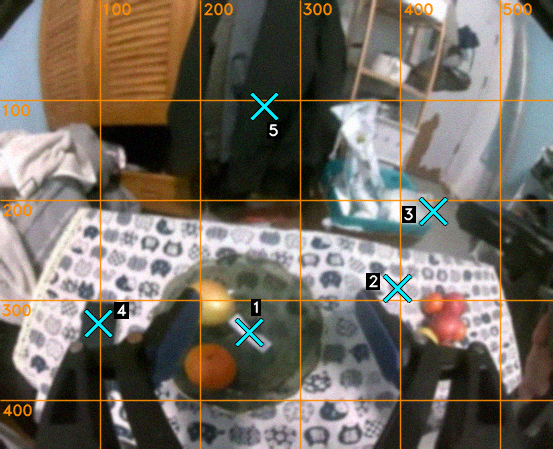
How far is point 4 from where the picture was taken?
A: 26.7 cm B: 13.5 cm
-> A: 26.7 cm
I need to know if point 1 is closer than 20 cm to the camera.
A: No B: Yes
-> A: No
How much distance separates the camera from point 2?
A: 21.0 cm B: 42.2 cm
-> B: 42.2 cm
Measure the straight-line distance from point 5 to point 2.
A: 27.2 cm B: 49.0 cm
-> B: 49.0 cm
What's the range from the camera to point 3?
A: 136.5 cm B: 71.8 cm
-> A: 136.5 cm
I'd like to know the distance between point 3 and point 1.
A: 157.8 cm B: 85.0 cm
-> A: 157.8 cm
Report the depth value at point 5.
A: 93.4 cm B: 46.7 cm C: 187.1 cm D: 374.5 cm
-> B: 46.7 cm
